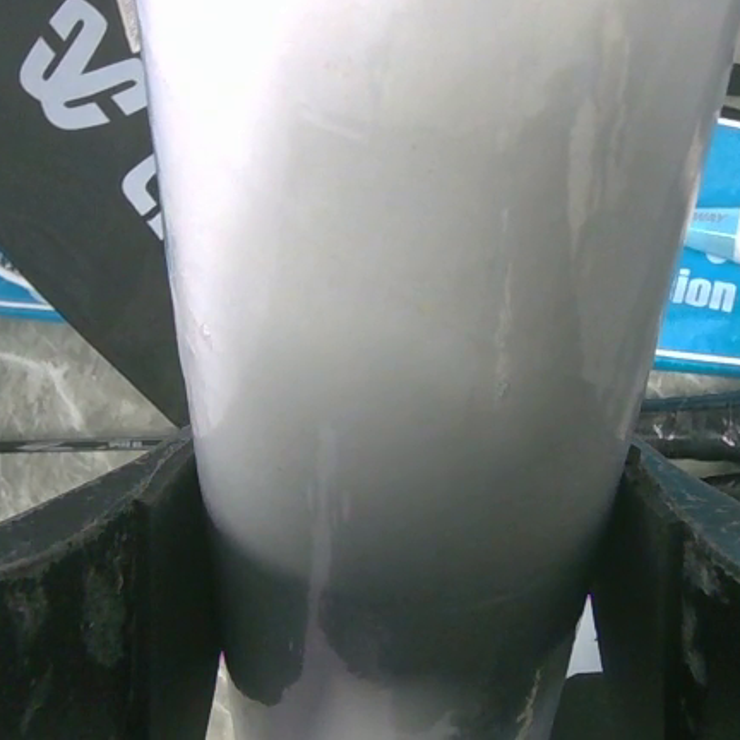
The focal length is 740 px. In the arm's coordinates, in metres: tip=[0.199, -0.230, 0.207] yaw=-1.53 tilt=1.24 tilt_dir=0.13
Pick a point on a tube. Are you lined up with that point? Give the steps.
Tube: at (444, 226)
Spot straight below the gripper: (418, 420)
Error right in the picture ≈ 0.028 m
Error up in the picture ≈ -0.002 m
Picture right, in the arm's axes = (cos(yaw), sin(yaw)) = (cos(-1.53), sin(-1.53)) = (0.041, -0.999)
Picture up, in the arm's axes = (-sin(yaw), cos(yaw)) = (0.999, 0.041)
Move = error right × picture right + error up × picture up = 0.028 × (0.041, -0.999) + (-0.002) × (0.999, 0.041) = (-0.001, -0.028) m
Target = tip + move = (0.199, -0.230) + (-0.001, -0.028) = (0.198, -0.258) m
Distance to move = √((-0.001)² + (-0.028)²) = 0.028 m
Lined up (within 0.02 m)? 0.028 ≥ 0.02, so no
